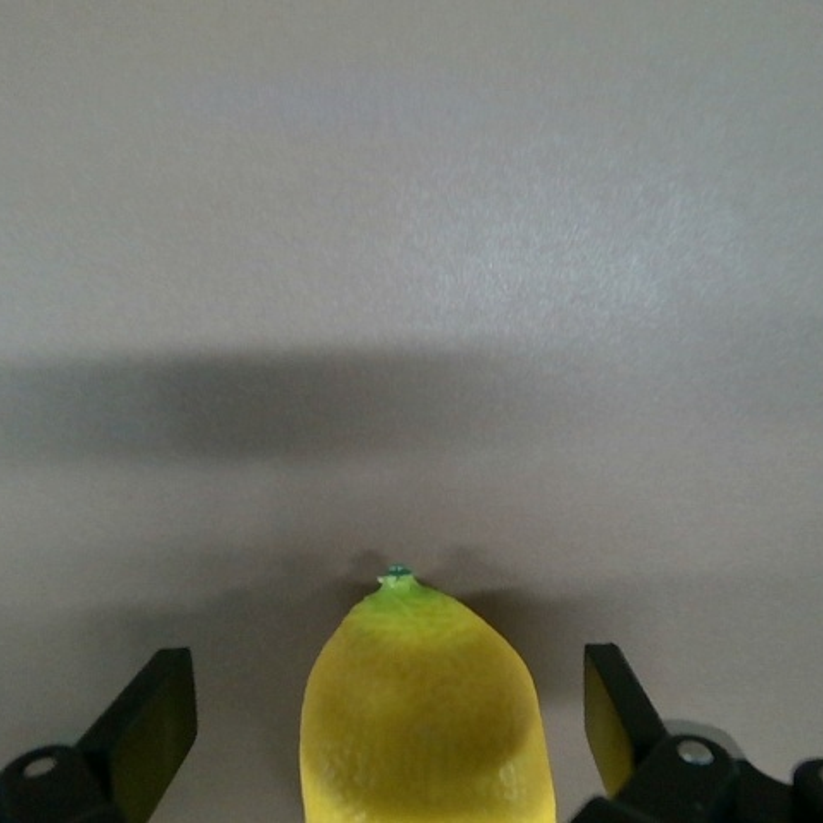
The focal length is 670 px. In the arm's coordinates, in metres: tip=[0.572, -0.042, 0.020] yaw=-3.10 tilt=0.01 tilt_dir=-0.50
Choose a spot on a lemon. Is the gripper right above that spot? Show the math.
Lemon: at (422, 719)
Where the gripper would land: (390, 655)
Gap right in the image ≈ 0.008 m
Gap up in the image ≈ 0.000 m
Image right, in the arm's axes = (cos(yaw), sin(yaw)) = (cos(-3.10), sin(-3.10)) = (-0.999, -0.042)
Image up, in the arm's axes = (-sin(yaw), cos(yaw)) = (0.042, -0.999)
Move = gap right × image right + gap up × image up = 0.008 × (-0.999, -0.042) + 0.000 × (0.042, -0.999) = (-0.008, 0.000) m
Target = tip + move = (0.572, -0.042) + (-0.008, 0.000) = (0.564, -0.042) m
Length of the move = √((-0.008)² + 0.000²) = 0.008 m
Lined up (within 0.02 m)? 0.008 < 0.02, so yes
